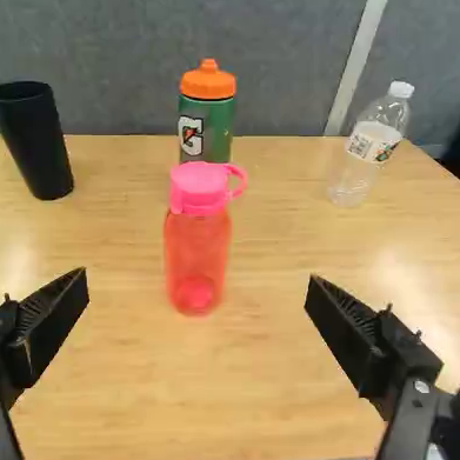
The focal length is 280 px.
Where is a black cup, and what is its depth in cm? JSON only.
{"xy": [22, 105], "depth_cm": 36.2}
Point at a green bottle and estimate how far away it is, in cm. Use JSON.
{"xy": [207, 87], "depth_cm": 32.0}
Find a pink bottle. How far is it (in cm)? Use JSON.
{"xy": [198, 221], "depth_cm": 23.1}
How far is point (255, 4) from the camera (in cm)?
53.6
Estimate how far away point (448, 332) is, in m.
0.311
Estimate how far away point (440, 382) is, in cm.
27.1
